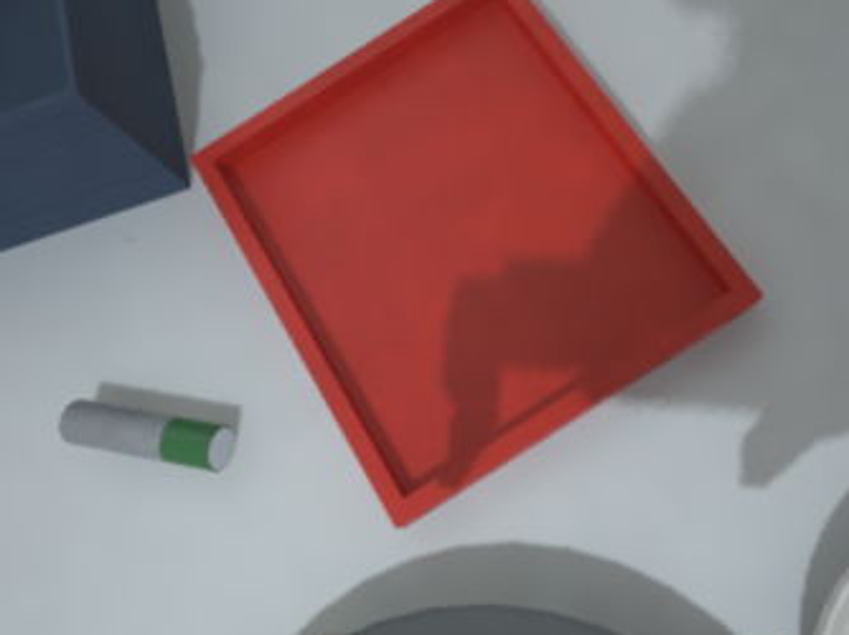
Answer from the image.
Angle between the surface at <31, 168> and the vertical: 0°
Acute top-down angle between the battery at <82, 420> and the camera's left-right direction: 12°
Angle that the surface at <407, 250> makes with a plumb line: 90°
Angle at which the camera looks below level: 68°
